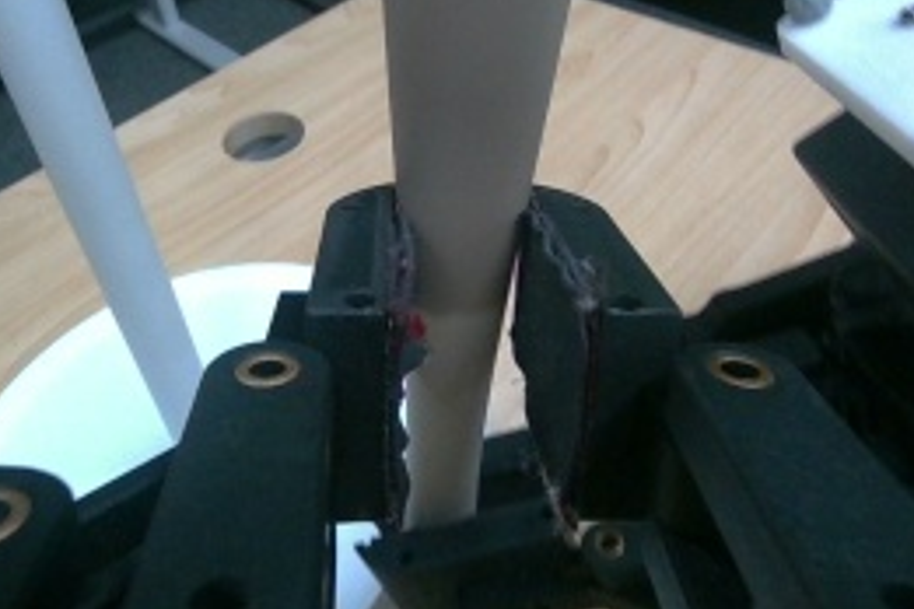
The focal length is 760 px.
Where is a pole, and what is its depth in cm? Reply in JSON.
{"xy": [22, 71], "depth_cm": 16.2}
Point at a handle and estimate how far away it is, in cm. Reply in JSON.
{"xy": [488, 19], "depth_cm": 7.4}
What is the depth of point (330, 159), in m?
0.44
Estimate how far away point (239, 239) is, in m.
0.40
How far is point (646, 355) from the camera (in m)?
0.07
